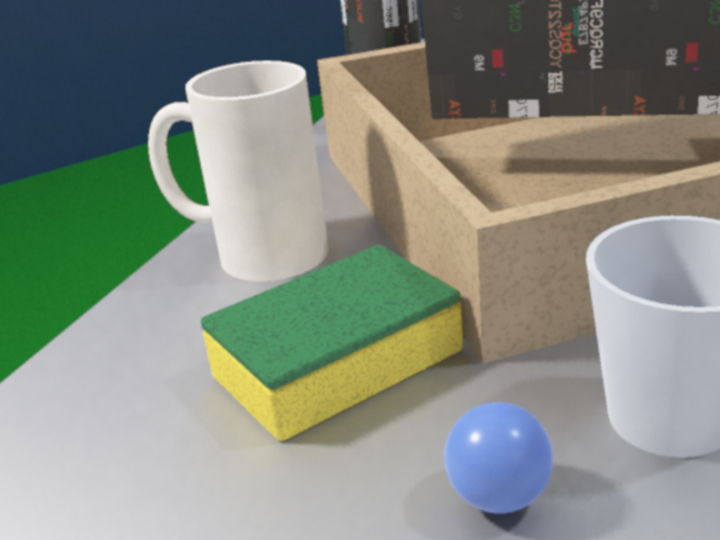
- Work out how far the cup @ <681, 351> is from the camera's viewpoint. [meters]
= 0.340
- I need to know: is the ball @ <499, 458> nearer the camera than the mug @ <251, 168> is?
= Yes.
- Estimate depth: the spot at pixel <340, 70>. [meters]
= 0.640
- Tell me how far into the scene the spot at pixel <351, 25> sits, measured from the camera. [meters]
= 0.700
